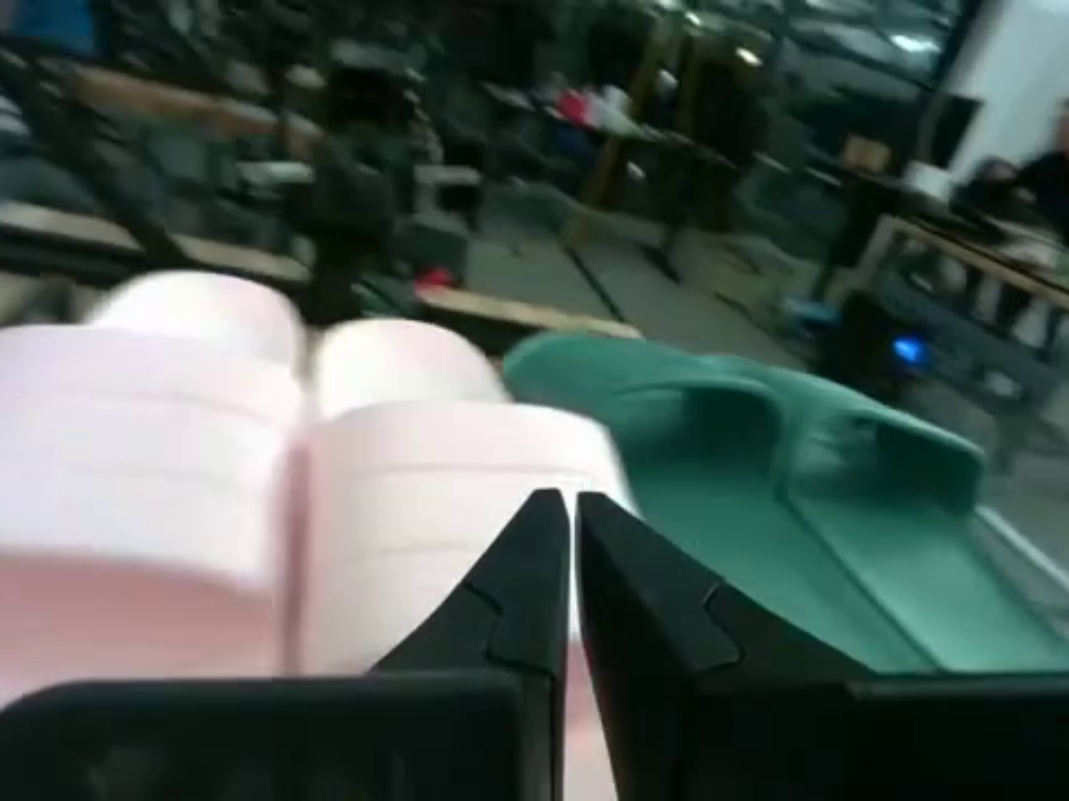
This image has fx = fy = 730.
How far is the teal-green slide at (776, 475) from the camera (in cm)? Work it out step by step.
True size ≈ 23.6 cm
Edge pixels: (532, 338), (1057, 632)
Apparent size = √((1057 − 532)² + (632 − 338)²) = 602 px
Distance from the camera = focal length × true size / apparent size = 730 × 23.6 / 602 = 28.6 cm
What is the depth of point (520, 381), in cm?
31.7
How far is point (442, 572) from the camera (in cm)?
16.1
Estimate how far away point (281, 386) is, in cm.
20.2
